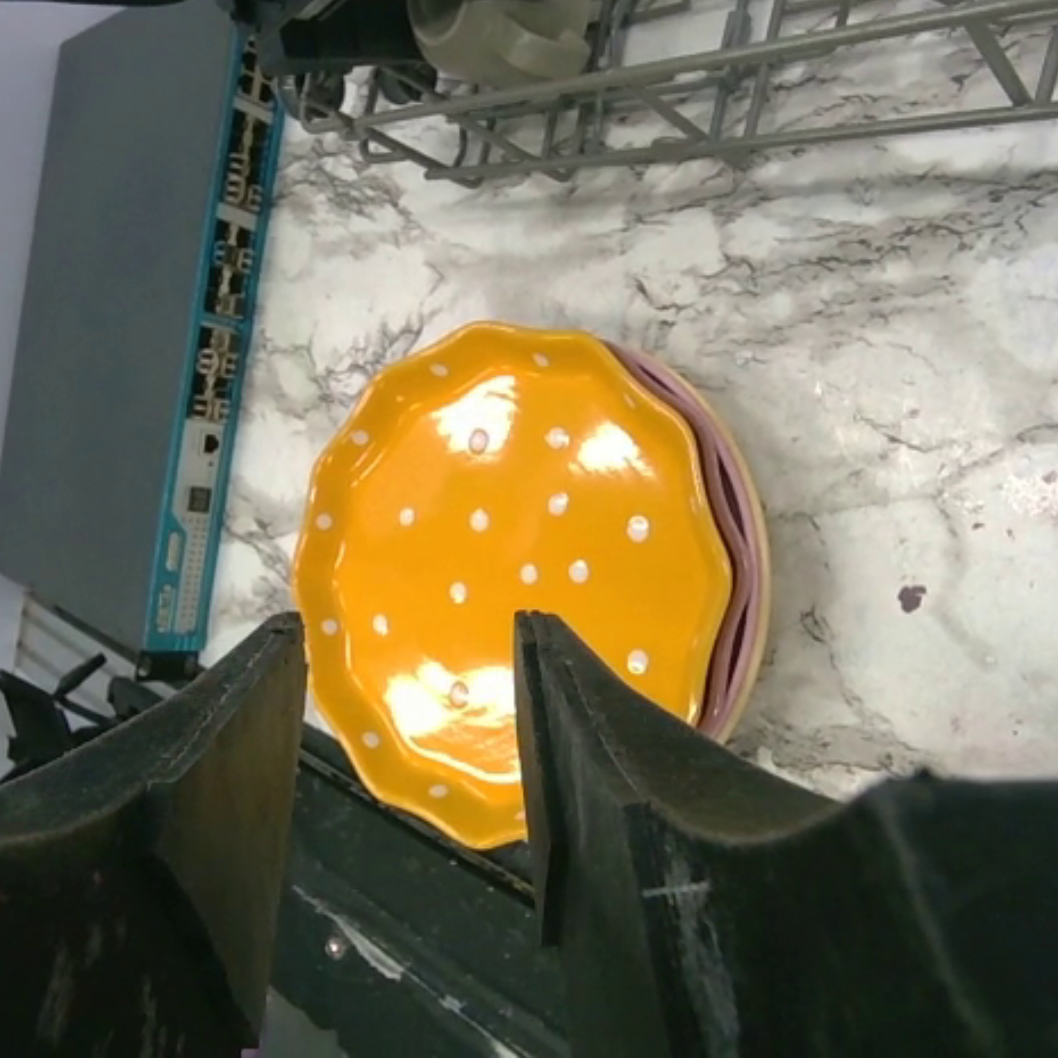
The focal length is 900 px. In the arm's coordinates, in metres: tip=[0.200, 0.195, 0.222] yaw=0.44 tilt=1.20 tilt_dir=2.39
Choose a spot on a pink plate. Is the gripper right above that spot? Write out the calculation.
Pink plate: pixel (742, 535)
Where the gripper would land: (871, 649)
Error right in the picture: about -0.021 m
Error up in the picture: about 0.037 m
Picture right, in the arm's axes = (cos(yaw), sin(yaw)) = (cos(0.44), sin(0.44)) = (0.905, 0.426)
Picture up, in the arm's axes = (-sin(yaw), cos(yaw)) = (-0.426, 0.905)
Move = error right * picture right + error up * picture up = -0.021 * (0.905, 0.426) + 0.037 * (-0.426, 0.905) = (-0.035, 0.025) m
New position = tip + move = (0.200, 0.195) + (-0.035, 0.025) = (0.165, 0.220) m
Distance to move = sqrt((-0.035)^2 + 0.025^2) = 0.043 m
Lined up (within 0.02 m)? 0.043 >= 0.02, so no
